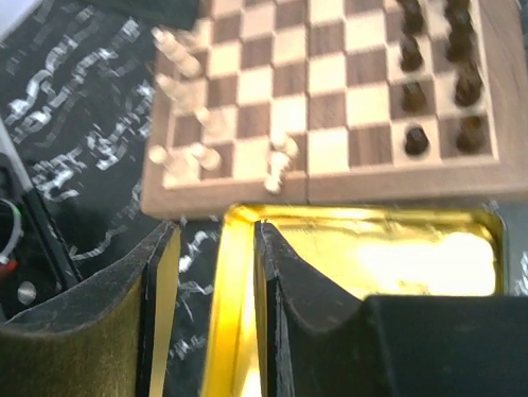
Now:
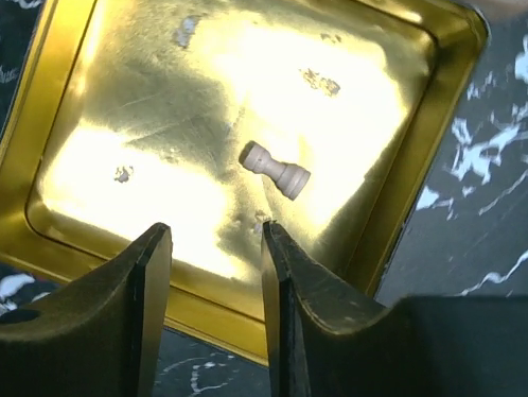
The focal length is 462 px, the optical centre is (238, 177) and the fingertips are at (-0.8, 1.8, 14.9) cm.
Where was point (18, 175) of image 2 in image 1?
out of view
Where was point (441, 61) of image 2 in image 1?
[496, 240]
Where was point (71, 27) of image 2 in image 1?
[233, 297]
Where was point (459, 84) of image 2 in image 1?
[503, 256]
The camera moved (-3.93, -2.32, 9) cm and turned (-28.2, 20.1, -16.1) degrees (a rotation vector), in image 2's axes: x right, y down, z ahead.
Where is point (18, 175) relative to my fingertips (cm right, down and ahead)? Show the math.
In image 1: out of view, so can't triangulate
Depth ≈ 21.6 cm
Right of the camera = (x - centre x) * depth / focal length = (18 - 238) * 21.6 / 462 = -10.3 cm
Down from the camera = (y - centre y) * depth / focal length = (175 - 177) * 21.6 / 462 = -0.1 cm
Offset = (right, down, depth) - fingertips = (-10.3, -0.1, 21.6) - (-0.8, 1.8, 14.9) = (-9.5, -1.9, 6.7) cm
Would closing now pinch that exact spot? no
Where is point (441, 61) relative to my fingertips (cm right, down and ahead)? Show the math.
In image 1: (496, 240)
Lens distortion: small
Without the rotation = (496, 240) rotated by (28.2, -20.1, 16.1) degrees = (321, 55)
Disparity in x = 321 - 441 = -120 px
Pixels from centre = 321 - 238 = 83 px
Depth = (focal length * move right - pixels from centre * move ahead) / disparity = (462 * (-3.93) - 83 * 9) / (-120) = (-1815.66 - 747) / (-120) = -2562.66 / (-120) = 21.4 cm
Right of the camera ≈ 9.5 cm
Down from the camera ≈ -5.5 cm
Offset = (right, down, depth) - fingertips = (9.5, -5.5, 21.4) - (-0.8, 1.8, 14.9) = (10.3, -7.3, 6.5) cm
Would closing now pinch that exact spot? no
